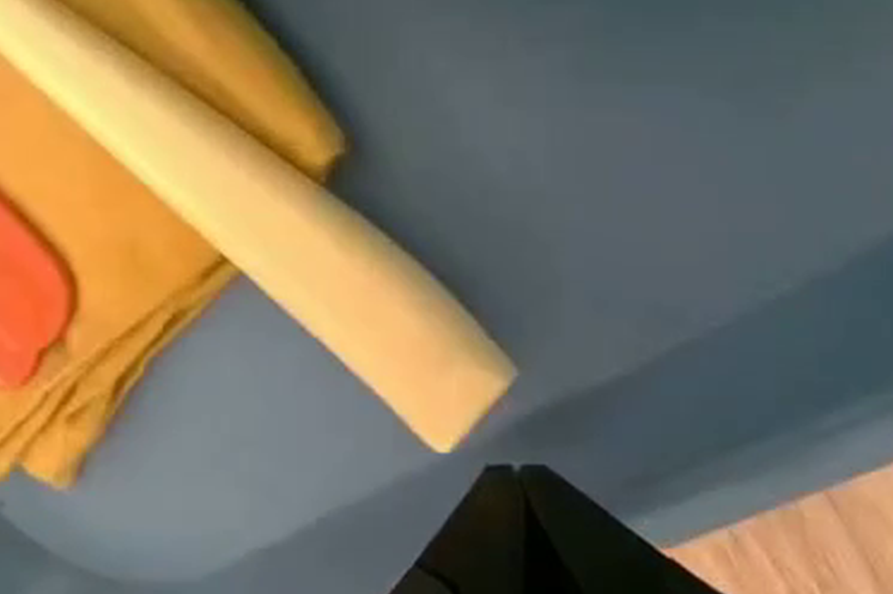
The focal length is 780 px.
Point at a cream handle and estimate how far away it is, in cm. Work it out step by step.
Pixel: (353, 288)
Edges: (184, 218), (255, 140)
Apparent size = √((255 - 184)² + (218 - 140)²) = 105 px
Real size ≈ 1.7 cm
Distance from the camera = focal length · real size / apparent size = 780 · 1.7 / 105 = 12.6 cm
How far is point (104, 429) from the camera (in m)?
0.159
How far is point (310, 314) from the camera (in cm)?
12.0
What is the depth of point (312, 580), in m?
0.148
